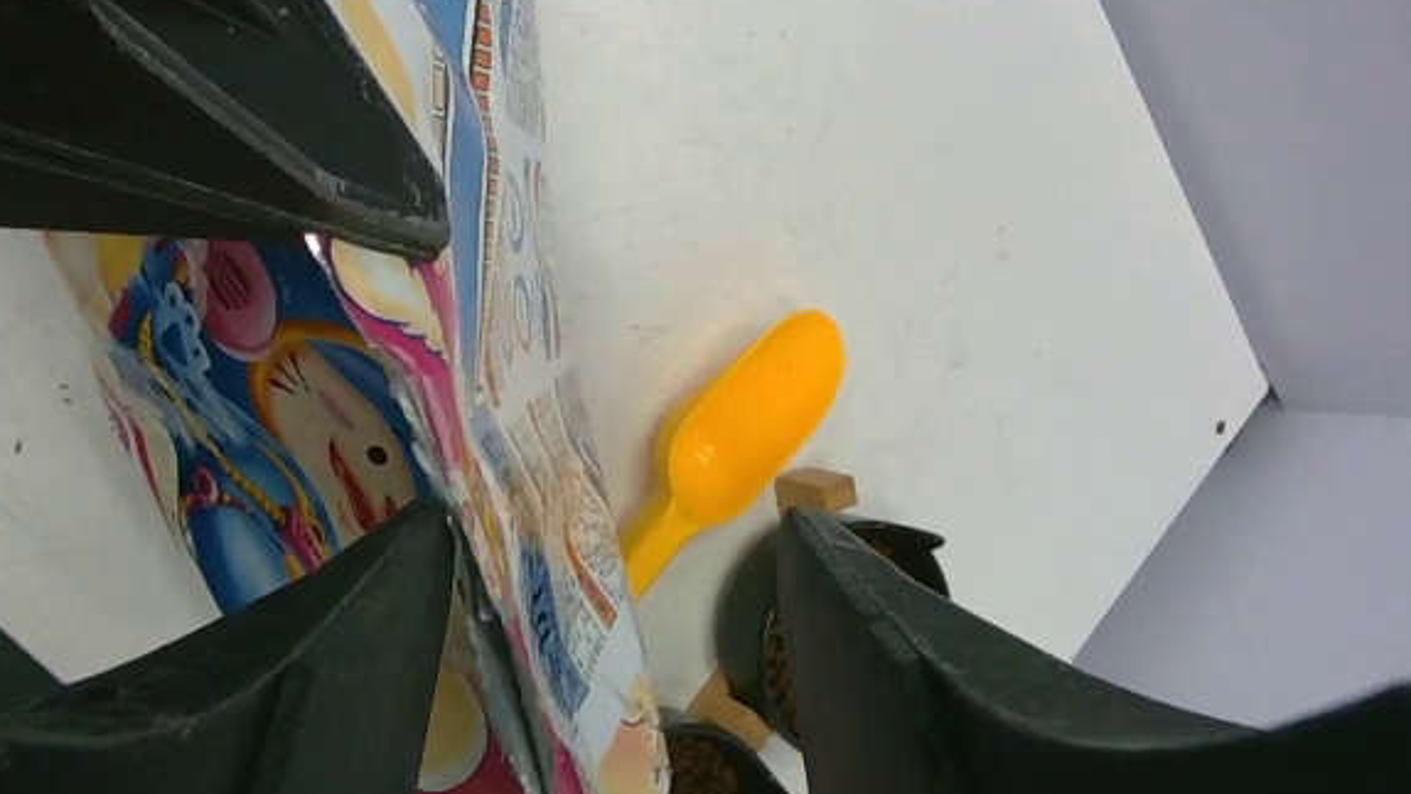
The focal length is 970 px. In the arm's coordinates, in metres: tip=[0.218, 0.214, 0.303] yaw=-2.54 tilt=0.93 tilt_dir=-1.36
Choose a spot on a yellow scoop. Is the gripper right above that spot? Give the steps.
Yellow scoop: pixel (733, 436)
Spot straight below the gripper: (301, 411)
Gap right in the image ≈ 0.197 m
Gap up in the image ≈ -0.014 m
Image right, in the arm's axes = (cos(yaw), sin(yaw)) = (cos(-2.54), sin(-2.54)) = (-0.824, -0.566)
Image up, in the arm's axes = (-sin(yaw), cos(yaw)) = (0.566, -0.824)
Move = gap right * image right + gap up * image up = 0.197 * (-0.824, -0.566) + (-0.014) * (0.566, -0.824) = (-0.170, -0.100) m
Target = tip + move = (0.218, 0.214) + (-0.170, -0.100) = (0.048, 0.114) m
Length of the move = sqrt((-0.170)^2 + (-0.100)^2) = 0.197 m
Lined up (within 0.02 m)? 0.197 >= 0.02, so no
